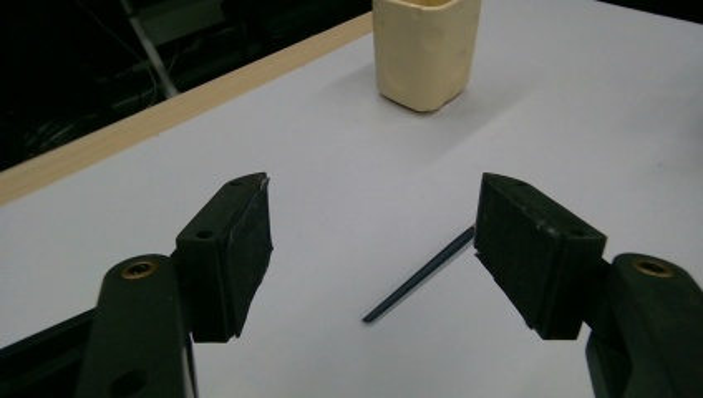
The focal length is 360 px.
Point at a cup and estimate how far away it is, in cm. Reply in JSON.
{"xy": [425, 29], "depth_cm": 30.9}
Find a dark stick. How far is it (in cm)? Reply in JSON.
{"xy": [465, 237], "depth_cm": 27.1}
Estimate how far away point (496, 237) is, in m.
0.097
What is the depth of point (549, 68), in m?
0.417
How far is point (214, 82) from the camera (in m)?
0.513
